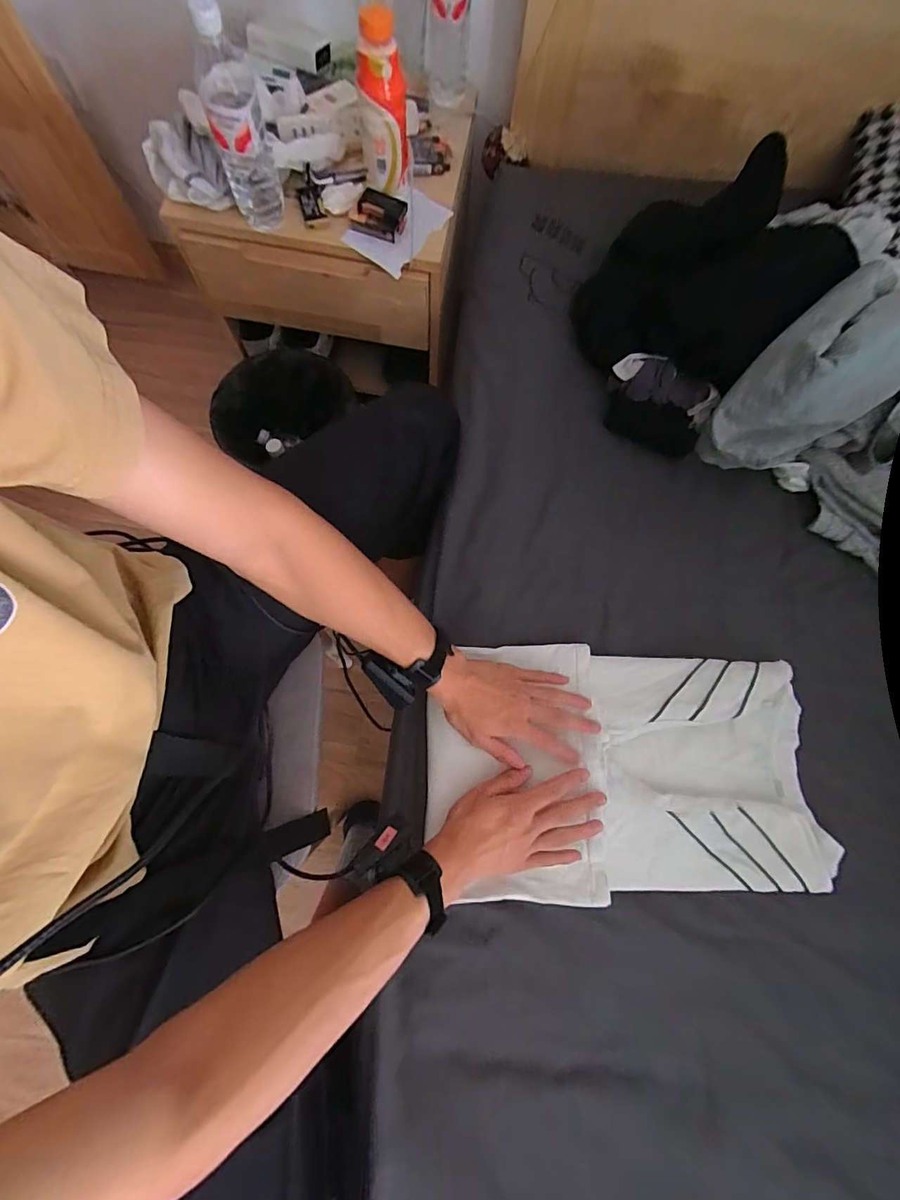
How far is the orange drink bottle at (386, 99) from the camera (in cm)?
62.5
